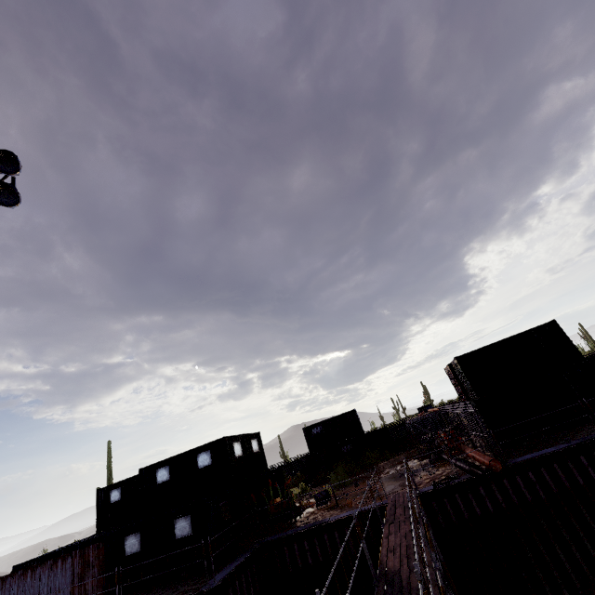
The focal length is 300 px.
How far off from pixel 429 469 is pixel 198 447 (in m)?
13.4

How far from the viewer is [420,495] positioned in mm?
12906

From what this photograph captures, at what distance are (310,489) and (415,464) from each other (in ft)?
34.0

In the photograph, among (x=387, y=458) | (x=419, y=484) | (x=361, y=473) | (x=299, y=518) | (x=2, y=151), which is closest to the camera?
(x=2, y=151)

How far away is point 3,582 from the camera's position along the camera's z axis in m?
15.6

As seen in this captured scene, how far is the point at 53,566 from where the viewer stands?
49.5ft

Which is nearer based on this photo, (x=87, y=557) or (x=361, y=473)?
(x=87, y=557)

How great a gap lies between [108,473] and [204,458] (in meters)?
18.8

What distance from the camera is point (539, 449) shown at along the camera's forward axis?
13.2 metres

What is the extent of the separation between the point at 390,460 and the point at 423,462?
7.37 meters

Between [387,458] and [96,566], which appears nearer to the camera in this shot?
[96,566]

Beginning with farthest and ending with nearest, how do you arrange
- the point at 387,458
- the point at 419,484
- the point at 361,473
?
the point at 387,458 > the point at 361,473 > the point at 419,484

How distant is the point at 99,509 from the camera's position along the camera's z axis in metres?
20.7

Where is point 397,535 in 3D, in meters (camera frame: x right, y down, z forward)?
(3.12, 7.41, 9.28)

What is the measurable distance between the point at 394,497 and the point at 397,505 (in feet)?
4.81

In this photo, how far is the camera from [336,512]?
1479 cm

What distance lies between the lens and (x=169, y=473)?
57.6ft

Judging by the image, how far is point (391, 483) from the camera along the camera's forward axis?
16750 millimetres

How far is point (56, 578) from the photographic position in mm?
14820

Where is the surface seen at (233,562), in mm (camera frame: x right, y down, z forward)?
(-2706, 11278, 12641)

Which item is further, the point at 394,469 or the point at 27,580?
the point at 394,469

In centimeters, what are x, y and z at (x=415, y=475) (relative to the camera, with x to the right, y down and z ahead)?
(657, 995, 1662)

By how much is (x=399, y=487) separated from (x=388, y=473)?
692 centimetres
